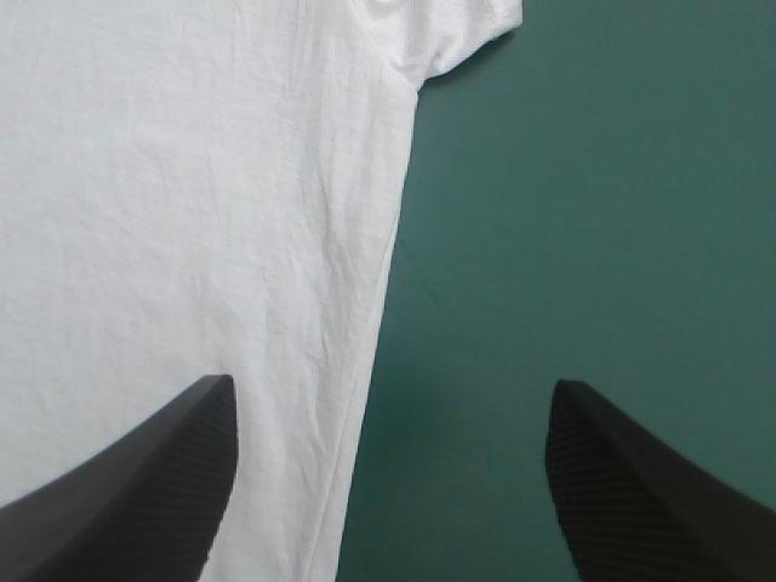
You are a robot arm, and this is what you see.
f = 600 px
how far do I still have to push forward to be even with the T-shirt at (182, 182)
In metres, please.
0.154 m
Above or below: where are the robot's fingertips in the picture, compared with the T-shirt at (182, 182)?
below
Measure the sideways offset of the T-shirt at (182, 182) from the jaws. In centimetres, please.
9.1 cm left
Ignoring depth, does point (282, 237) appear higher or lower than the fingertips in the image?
higher
